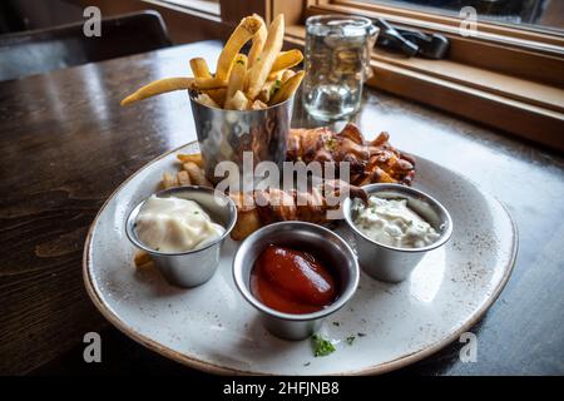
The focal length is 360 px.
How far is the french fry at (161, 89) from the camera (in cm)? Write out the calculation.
Edges: (123, 99), (195, 80)
Real span ≈ 5.6 cm
Apparent span = √((195 - 123)² + (99 - 80)²) = 74 px
Depth = focal length × real span / apparent span = 360 × 5.6 / 74 = 27.2 cm
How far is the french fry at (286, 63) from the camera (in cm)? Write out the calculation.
Edges: (271, 67), (303, 56)
Real span ≈ 2.7 cm
Apparent span = √((303 - 271)² + (67 - 56)²) = 34 px
Depth = focal length × real span / apparent span = 360 × 2.7 / 34 = 28.6 cm
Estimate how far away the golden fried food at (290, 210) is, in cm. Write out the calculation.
Edges: (238, 215), (368, 198)
Real span ≈ 8.9 cm
Apparent span = √((368 - 238)² + (215 - 198)²) = 131 px
Depth = focal length × real span / apparent span = 360 × 8.9 / 131 = 24.5 cm
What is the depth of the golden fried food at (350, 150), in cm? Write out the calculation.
Edges: (288, 137), (415, 168)
Real span ≈ 10.8 cm
Apparent span = √((415 - 288)² + (168 - 137)²) = 131 px
Depth = focal length × real span / apparent span = 360 × 10.8 / 131 = 29.7 cm
